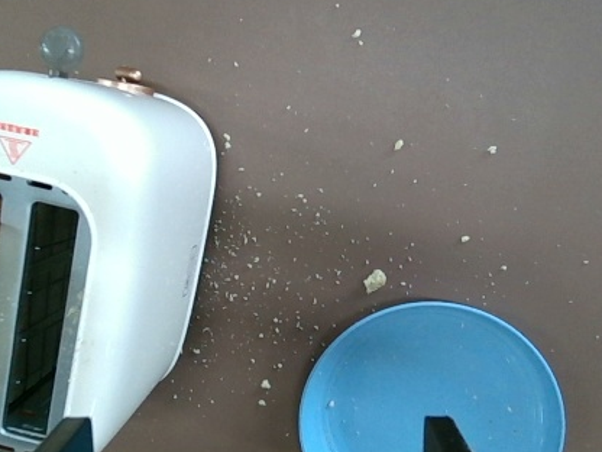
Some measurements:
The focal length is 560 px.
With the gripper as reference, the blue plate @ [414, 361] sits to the right.
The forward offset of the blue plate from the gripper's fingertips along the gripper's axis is 26 centimeters.
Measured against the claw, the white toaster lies left.
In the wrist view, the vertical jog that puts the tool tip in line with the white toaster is 7 centimeters up.
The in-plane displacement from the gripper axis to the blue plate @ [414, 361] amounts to 10 centimeters right and 7 centimeters down.
